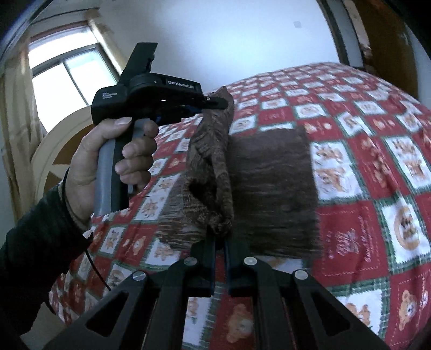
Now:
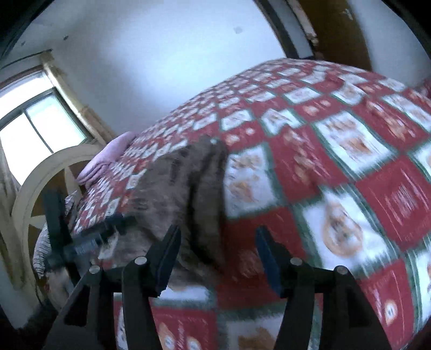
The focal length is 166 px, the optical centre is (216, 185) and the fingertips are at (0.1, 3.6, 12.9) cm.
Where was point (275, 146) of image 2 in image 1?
[354, 147]
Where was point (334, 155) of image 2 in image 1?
[401, 170]
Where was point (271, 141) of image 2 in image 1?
[350, 141]
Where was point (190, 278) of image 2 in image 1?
[287, 252]
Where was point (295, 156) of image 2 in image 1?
[374, 162]
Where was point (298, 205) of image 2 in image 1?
[378, 202]
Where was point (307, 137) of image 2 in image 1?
[380, 148]
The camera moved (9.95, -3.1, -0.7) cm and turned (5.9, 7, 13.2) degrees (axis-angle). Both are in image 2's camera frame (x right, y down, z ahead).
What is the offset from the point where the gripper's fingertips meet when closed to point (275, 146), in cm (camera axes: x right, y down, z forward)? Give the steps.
In image 1: (354, 147)
Lens distortion: too large to triangulate
Depth ≈ 25.2 cm
Right of the camera ≈ 9.5 cm
Down from the camera ≈ -6.5 cm
Offset = (right, down, depth) - fingertips = (9.5, -6.5, 25.2) - (0.1, 3.6, 12.9) = (9.4, -10.1, 12.3) cm
Is that point where the fingertips would close? no
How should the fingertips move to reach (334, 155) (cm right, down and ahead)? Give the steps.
In image 1: (401, 170)
Lens distortion: too large to triangulate
Depth ≈ 17.3 cm
Right of the camera ≈ 15.3 cm
Down from the camera ≈ -3.9 cm
Offset = (right, down, depth) - fingertips = (15.3, -3.9, 17.3) - (0.1, 3.6, 12.9) = (15.2, -7.5, 4.4) cm
Is that point where the fingertips would close? no
